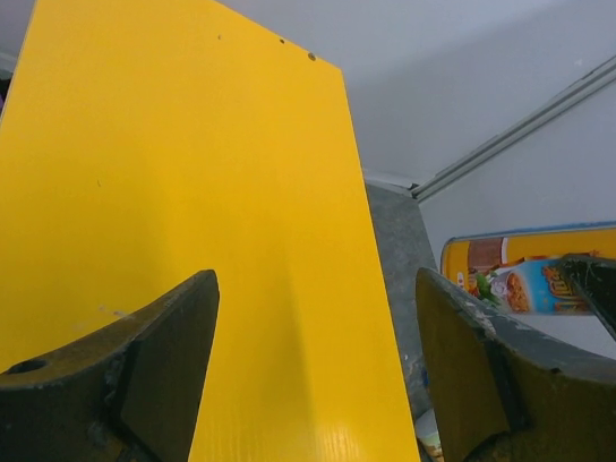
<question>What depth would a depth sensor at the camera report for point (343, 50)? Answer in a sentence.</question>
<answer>From the lens, point (343, 50) is about 25.6 inches away.</answer>
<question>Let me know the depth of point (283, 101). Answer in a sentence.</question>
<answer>The camera's distance to point (283, 101) comes out to 13.4 inches.</answer>
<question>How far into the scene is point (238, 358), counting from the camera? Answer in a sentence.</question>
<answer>The distance between the lens and point (238, 358) is 8.7 inches.</answer>
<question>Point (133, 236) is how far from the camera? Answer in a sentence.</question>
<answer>In this image, the depth of point (133, 236) is roughly 8.5 inches.</answer>
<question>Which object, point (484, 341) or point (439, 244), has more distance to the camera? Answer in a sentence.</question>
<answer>When point (484, 341) and point (439, 244) are compared by camera distance, the farther is point (439, 244).</answer>
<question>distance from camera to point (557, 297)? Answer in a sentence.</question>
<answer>From the lens, point (557, 297) is about 11.5 inches away.</answer>
